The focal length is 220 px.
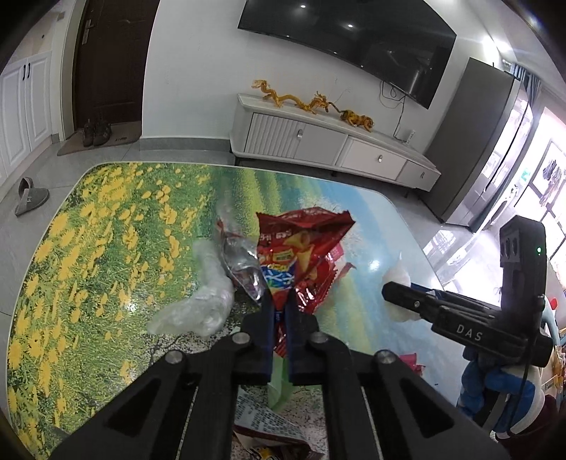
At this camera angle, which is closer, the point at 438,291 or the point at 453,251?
the point at 438,291

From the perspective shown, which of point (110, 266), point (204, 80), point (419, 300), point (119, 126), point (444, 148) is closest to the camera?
point (419, 300)

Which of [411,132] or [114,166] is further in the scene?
[411,132]

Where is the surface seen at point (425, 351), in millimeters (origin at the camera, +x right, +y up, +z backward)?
(172, -133, -189)

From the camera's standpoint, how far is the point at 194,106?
41.28 inches

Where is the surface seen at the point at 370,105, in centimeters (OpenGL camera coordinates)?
(66.5, 97.4, -127.3)

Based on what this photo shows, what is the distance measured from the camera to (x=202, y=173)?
30.0 cm

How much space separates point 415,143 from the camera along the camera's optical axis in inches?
63.52

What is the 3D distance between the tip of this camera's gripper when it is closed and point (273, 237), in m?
0.036

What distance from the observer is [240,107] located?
38.45 inches

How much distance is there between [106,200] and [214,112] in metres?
1.159

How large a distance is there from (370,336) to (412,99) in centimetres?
181.8

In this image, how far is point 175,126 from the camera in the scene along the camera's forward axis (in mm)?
1111

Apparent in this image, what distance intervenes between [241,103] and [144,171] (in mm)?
863

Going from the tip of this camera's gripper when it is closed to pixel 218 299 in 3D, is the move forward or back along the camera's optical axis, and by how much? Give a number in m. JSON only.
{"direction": "forward", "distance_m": 0.021}

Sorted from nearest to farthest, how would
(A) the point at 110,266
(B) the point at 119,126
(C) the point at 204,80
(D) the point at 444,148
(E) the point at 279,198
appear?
(A) the point at 110,266 < (E) the point at 279,198 < (C) the point at 204,80 < (B) the point at 119,126 < (D) the point at 444,148

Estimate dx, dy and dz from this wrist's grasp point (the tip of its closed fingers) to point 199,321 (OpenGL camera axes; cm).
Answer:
(-5.5, -2.2, -0.4)

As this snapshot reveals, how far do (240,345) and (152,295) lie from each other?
0.432ft

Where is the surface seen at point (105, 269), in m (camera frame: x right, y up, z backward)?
(-0.170, -0.030, -0.160)

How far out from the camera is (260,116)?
936mm

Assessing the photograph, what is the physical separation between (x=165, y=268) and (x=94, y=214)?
134mm

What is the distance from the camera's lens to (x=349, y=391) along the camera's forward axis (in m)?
0.052

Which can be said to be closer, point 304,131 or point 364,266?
point 364,266

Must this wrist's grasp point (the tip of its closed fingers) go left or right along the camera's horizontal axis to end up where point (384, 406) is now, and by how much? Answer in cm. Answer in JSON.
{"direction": "right", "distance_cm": 3.4}

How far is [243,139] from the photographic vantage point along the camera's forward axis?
102.2cm

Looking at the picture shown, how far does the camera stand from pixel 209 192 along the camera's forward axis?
0.902ft

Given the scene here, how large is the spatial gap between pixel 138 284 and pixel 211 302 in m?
0.082
